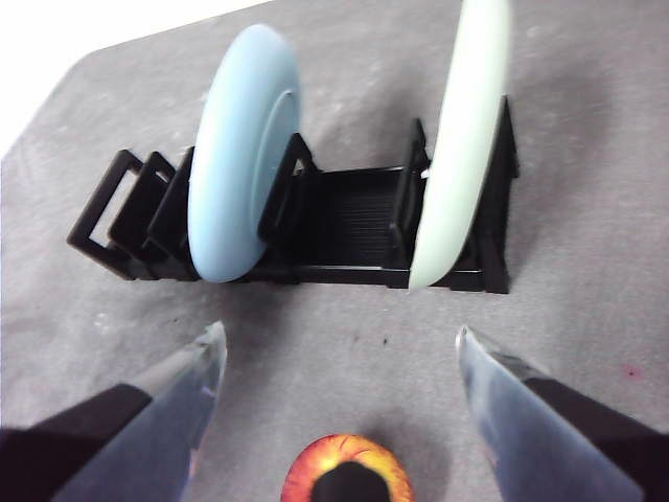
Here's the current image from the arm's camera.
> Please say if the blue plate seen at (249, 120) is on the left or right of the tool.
left
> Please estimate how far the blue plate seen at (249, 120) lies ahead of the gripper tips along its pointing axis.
18.6 centimetres
